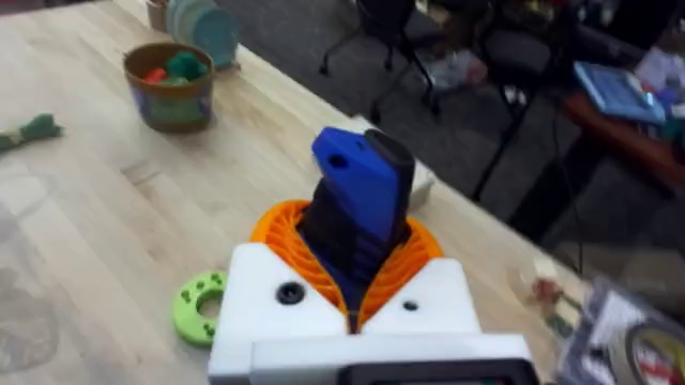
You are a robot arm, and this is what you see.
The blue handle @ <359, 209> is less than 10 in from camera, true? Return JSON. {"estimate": true}
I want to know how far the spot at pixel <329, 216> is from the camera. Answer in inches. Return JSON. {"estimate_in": 6.7}
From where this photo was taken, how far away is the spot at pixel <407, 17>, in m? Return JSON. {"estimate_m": 2.077}
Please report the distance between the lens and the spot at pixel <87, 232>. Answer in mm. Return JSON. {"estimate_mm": 508}
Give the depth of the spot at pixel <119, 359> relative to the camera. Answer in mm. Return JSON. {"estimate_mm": 412}
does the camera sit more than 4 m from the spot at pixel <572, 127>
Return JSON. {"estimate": false}
